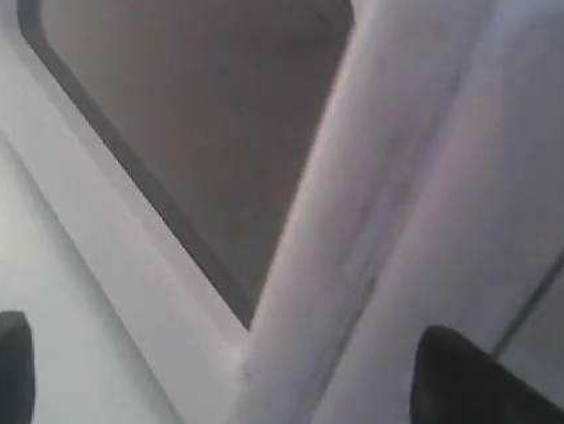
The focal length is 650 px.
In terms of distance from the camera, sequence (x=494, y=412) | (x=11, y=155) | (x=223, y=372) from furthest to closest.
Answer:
(x=11, y=155), (x=223, y=372), (x=494, y=412)

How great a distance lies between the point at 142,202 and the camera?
0.894 ft

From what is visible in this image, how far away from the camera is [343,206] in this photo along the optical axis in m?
0.130

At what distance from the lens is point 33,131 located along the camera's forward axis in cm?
32.9

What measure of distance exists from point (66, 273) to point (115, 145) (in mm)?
81

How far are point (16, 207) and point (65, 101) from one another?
3.14 inches

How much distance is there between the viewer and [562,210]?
120 millimetres

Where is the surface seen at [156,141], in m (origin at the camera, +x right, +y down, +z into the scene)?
(-0.050, -0.029, 0.259)

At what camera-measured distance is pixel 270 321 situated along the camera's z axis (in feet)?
0.518

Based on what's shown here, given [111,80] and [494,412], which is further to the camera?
[111,80]

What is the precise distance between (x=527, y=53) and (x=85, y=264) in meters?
0.272

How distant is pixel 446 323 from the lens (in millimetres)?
141

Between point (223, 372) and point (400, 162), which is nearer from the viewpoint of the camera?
point (400, 162)

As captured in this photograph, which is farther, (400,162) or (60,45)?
(60,45)

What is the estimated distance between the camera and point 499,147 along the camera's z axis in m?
0.118

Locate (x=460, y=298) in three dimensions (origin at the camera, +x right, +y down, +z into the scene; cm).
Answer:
(3.6, 1.8, 13.7)

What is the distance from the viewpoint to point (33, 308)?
304 mm

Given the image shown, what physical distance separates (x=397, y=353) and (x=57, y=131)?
0.217m

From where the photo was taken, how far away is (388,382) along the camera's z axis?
156 mm

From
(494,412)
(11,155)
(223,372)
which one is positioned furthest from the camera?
(11,155)

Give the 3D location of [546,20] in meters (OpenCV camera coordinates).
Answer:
(0.041, -0.030, 0.105)

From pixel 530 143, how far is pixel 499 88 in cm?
1.2
